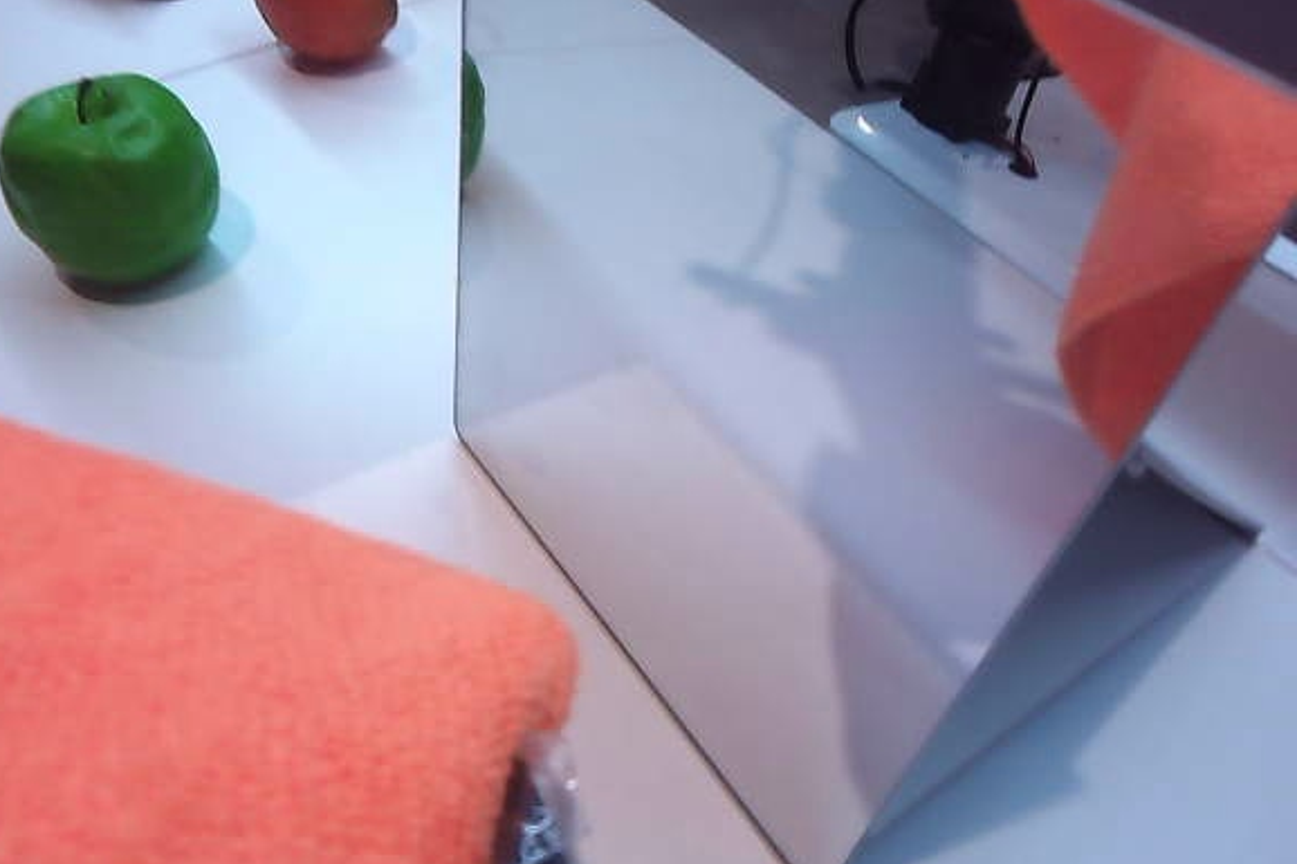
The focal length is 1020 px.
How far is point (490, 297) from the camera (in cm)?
30.6
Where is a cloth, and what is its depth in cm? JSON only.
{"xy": [1203, 185], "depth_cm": 12.8}
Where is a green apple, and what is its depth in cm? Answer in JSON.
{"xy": [108, 173], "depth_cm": 37.9}
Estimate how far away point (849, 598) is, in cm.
20.8
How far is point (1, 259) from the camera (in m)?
0.438
